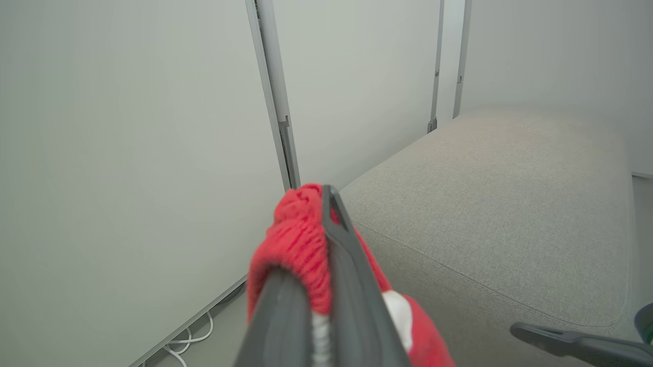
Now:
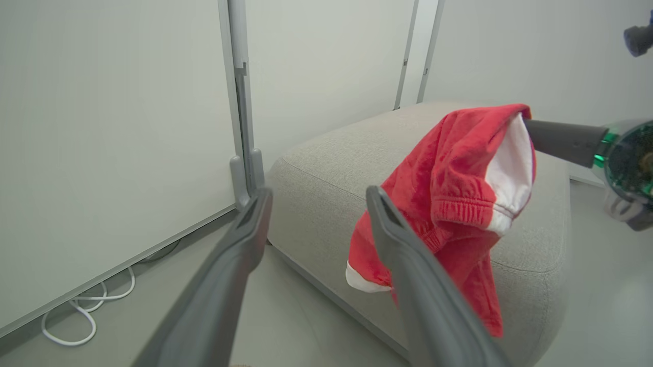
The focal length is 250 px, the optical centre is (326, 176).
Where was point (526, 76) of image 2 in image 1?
[572, 73]
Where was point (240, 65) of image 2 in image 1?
[282, 119]
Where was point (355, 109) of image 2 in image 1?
[391, 131]
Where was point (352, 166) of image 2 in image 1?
[402, 215]
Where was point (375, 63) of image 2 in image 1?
[405, 83]
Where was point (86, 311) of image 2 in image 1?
[177, 353]
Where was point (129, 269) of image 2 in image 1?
[208, 313]
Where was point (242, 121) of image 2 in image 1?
[289, 167]
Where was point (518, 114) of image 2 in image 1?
moved
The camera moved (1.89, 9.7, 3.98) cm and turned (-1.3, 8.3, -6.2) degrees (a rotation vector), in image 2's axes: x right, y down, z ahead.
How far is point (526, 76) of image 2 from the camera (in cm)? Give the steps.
In image 1: (572, 73)
Lens distortion: too large to triangulate
Depth ≈ 105.1 cm
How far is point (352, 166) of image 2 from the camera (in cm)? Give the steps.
In image 1: (402, 215)
Lens distortion: small
Without the rotation = (402, 215) rotated by (1.3, -8.3, 6.2) degrees = (360, 214)
Disparity in y = 214 - 166 = 48 px
Pixels from centre = 214 - 176 = 38 px
Depth = (focal length * move down - pixels from centre * move ahead) / disparity = (250 * 9.7 - 38 * 3.98) / 48 = (2425 - 151.24) / 48 = 2273.76 / 48 = 47.4 cm
